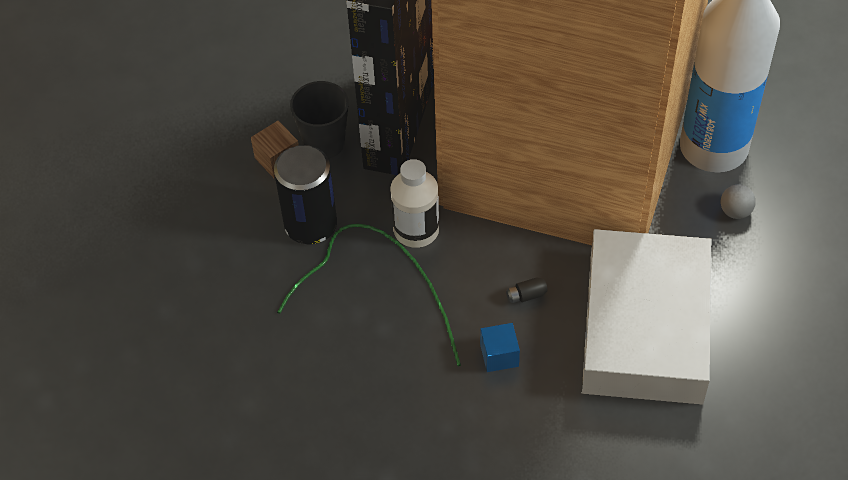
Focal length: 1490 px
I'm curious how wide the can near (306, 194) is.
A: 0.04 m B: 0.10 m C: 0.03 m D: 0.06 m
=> D
